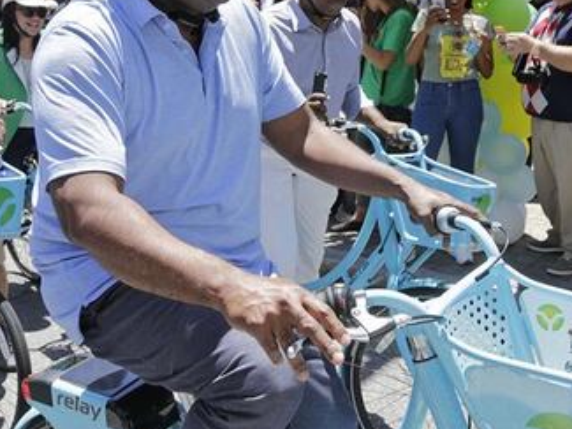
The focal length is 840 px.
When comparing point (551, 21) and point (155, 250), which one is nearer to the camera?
point (155, 250)

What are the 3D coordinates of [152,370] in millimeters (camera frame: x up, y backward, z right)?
(-374, -2051, -322)

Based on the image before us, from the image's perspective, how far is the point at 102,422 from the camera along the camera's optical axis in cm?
220

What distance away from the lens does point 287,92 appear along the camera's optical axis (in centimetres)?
248

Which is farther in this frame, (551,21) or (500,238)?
(551,21)

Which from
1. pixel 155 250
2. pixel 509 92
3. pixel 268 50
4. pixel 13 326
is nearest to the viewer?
pixel 155 250

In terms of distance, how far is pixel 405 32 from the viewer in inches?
245

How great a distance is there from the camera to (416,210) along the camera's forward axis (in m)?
2.23

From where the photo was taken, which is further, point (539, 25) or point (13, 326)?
point (539, 25)

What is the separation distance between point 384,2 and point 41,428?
4.70 metres

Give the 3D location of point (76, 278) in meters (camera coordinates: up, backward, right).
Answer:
(-0.16, -2.09, -0.52)

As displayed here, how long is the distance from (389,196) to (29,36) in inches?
171

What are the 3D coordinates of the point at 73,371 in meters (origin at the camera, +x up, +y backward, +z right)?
(-0.43, -2.35, -0.59)

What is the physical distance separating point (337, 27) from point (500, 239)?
2.25m

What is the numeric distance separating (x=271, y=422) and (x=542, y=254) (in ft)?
14.4

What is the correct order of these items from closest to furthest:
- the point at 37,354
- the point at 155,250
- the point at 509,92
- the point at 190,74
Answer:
the point at 155,250 < the point at 190,74 < the point at 37,354 < the point at 509,92

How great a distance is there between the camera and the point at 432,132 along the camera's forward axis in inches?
236

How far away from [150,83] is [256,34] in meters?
0.52

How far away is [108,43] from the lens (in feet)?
6.28

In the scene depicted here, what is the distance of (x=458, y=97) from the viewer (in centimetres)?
587

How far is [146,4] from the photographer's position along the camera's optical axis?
201cm

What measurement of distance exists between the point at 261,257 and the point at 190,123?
478mm

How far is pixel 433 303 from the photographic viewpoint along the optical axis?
188 cm
